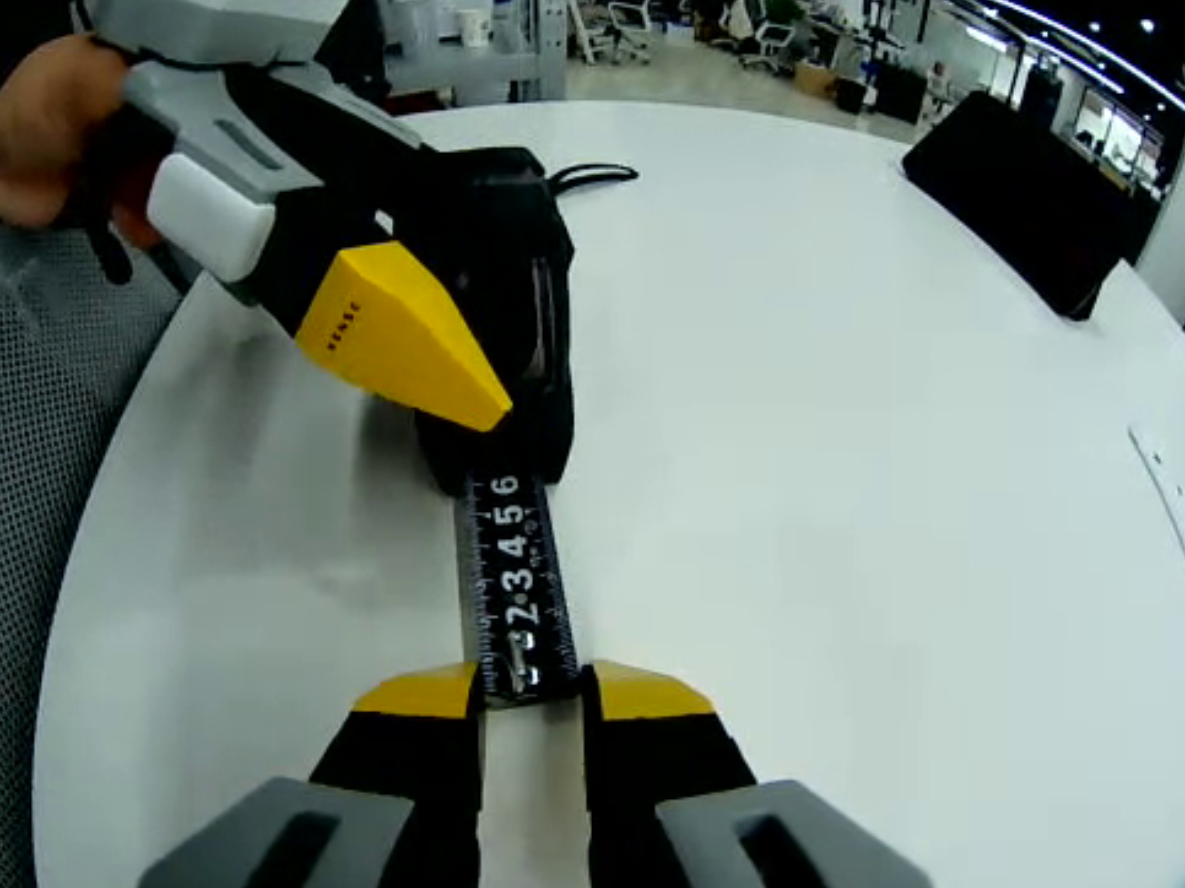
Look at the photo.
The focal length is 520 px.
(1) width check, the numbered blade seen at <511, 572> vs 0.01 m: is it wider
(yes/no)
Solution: yes
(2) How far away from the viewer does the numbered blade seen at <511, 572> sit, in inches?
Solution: 4.9 in
